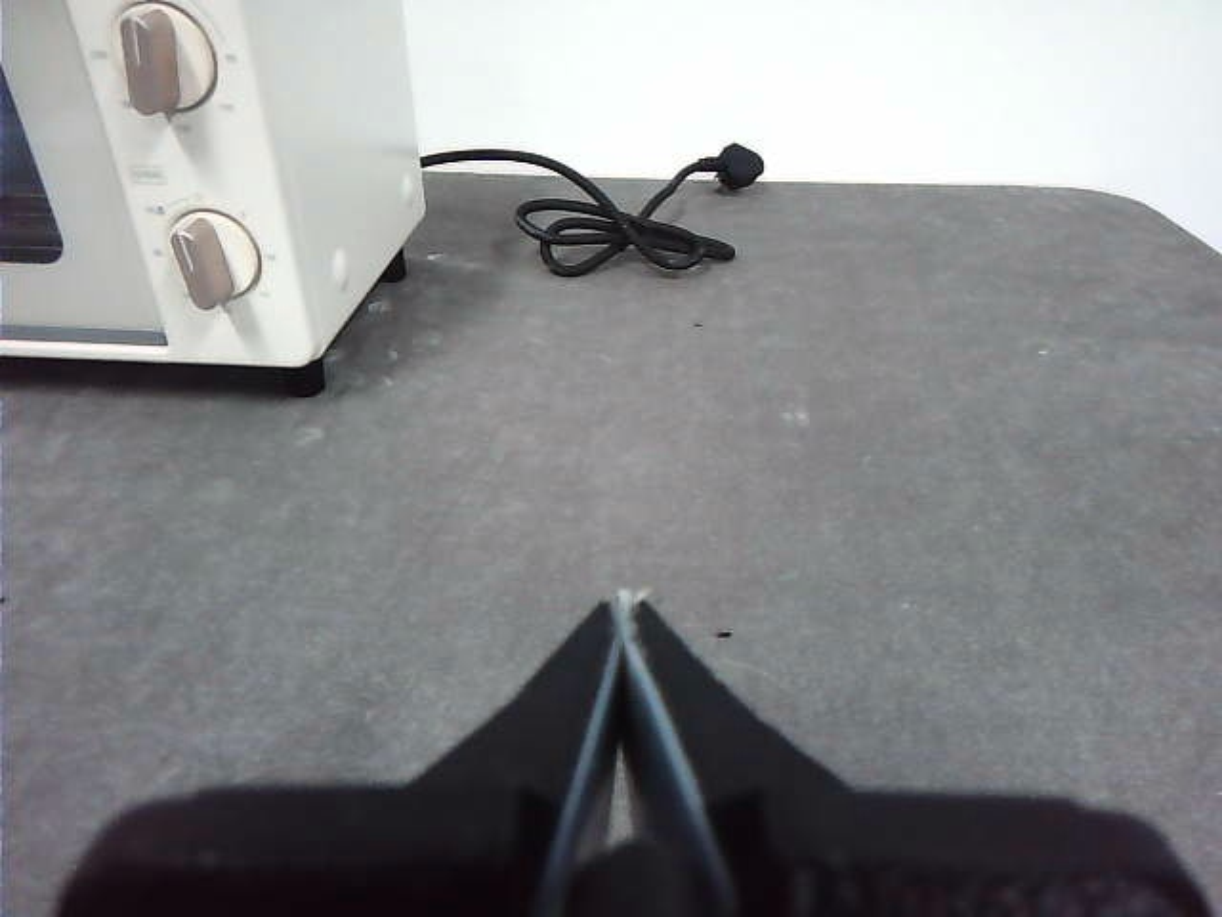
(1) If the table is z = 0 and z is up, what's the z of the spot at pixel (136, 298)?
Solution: 56 mm
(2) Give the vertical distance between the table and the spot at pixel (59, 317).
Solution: 45 mm
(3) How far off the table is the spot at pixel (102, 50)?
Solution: 154 mm
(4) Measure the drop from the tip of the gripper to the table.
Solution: 115 mm
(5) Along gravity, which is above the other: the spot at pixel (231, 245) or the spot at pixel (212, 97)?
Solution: the spot at pixel (212, 97)
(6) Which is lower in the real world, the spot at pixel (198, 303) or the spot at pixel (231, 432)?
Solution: the spot at pixel (231, 432)
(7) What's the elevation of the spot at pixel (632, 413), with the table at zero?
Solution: 0 mm
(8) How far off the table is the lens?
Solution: 212 mm
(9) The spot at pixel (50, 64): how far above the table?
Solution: 149 mm
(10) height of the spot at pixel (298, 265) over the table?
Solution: 72 mm
